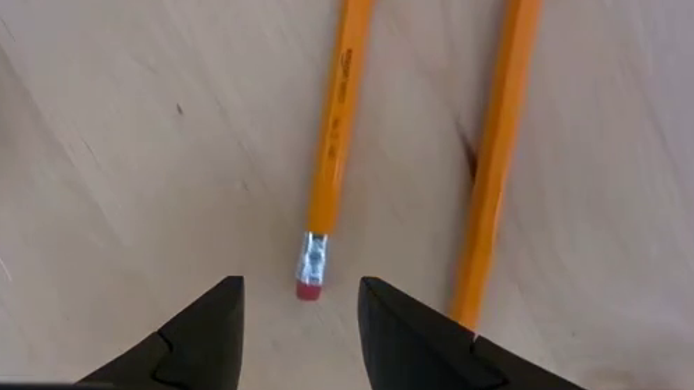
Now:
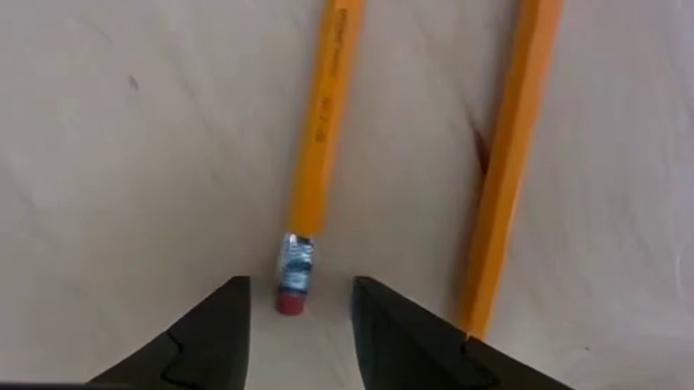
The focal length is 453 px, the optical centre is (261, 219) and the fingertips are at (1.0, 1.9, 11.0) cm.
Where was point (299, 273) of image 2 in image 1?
[316, 265]
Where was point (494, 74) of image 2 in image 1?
[479, 93]
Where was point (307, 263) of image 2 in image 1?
[322, 257]
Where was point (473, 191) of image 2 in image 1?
[463, 192]
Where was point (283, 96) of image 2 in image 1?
[301, 119]
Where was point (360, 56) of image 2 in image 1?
[364, 85]
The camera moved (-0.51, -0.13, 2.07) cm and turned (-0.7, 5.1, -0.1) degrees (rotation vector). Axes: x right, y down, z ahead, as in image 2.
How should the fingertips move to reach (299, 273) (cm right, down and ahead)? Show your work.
In image 1: (316, 265)
Lens distortion: small
Without the rotation = (316, 265) rotated by (0.7, -5.1, 0.1) degrees = (275, 259)
Parallax in x = 275 - 299 = -24 px
Pixels from centre = 275 - 261 = 14 px
Depth = (focal length * move right - pixels from centre * move ahead) / parallax = (453 * (-0.51) - 14 * 2.07) / (-24) = (-231.03 - 28.98) / (-24) = -260.01 / (-24) = 10.8 cm
Right of the camera = (x - centre x) * depth / focal length = (299 - 261) * 10.8 / 453 = 0.9 cm
Down from the camera = (y - centre y) * depth / focal length = (273 - 219) * 10.8 / 453 = 1.3 cm
Offset = (right, down, depth) - fingertips = (0.9, 1.3, 10.8) - (1.0, 1.9, 11.0) = (-0.1, -0.6, -0.2) cm
Between the fingers? yes
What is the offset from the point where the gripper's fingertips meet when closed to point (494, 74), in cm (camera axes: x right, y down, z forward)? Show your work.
In image 1: (479, 93)
Lens distortion: small
Without the rotation = (479, 93) rotated by (0.7, -5.1, 0.1) degrees = (432, 92)
Parallax in x = 432 - 494 = -62 px
Pixels from centre = 432 - 261 = 171 px
Depth = (focal length * move right - pixels from centre * move ahead) / parallax = (453 * (-0.51) - 171 * 2.07) / (-62) = (-231.03 - 353.97) / (-62) = -585 / (-62) = 9.4 cm
Right of the camera = (x - centre x) * depth / focal length = (494 - 261) * 9.4 / 453 = 4.8 cm
Down from the camera = (y - centre y) * depth / focal length = (74 - 219) * 9.4 / 453 = -3.0 cm
Offset = (right, down, depth) - fingertips = (4.8, -3.0, 9.4) - (1.0, 1.9, 11.0) = (3.8, -4.9, -1.6) cm
Between the fingers? no
